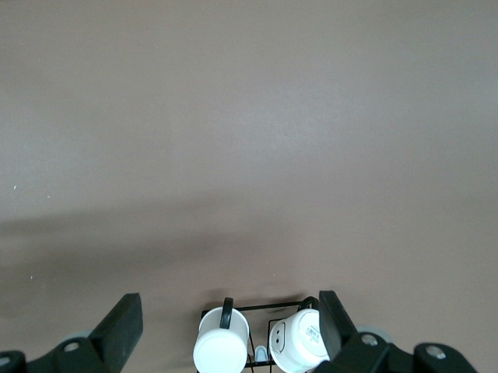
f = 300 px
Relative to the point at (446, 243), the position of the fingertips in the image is lower.
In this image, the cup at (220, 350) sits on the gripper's left.
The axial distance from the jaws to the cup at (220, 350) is 290 mm.
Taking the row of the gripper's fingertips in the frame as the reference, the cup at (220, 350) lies below it.
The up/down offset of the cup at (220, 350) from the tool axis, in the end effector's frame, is 235 mm down.
